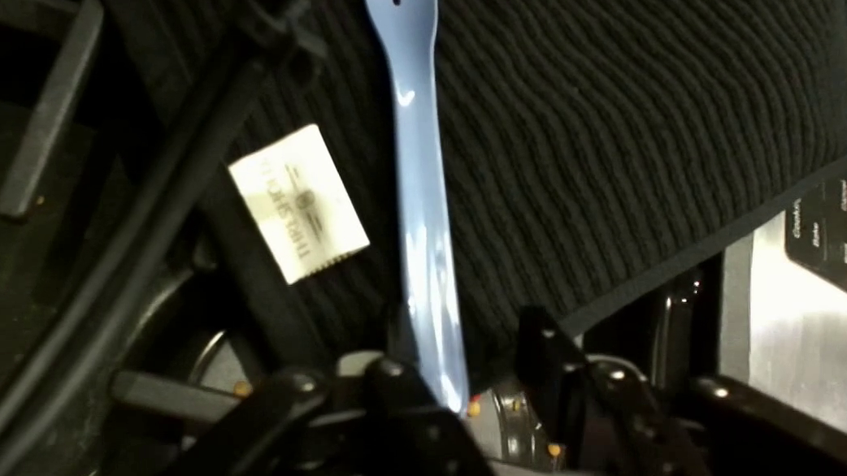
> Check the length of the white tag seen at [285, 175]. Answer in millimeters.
41 mm
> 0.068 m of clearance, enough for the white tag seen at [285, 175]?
yes
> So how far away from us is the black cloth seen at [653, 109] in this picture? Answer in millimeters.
207 mm
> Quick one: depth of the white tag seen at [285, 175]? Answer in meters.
0.179 m
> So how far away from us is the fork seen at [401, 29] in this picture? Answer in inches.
7.8 in
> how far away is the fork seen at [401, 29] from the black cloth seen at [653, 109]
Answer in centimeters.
9.2 cm
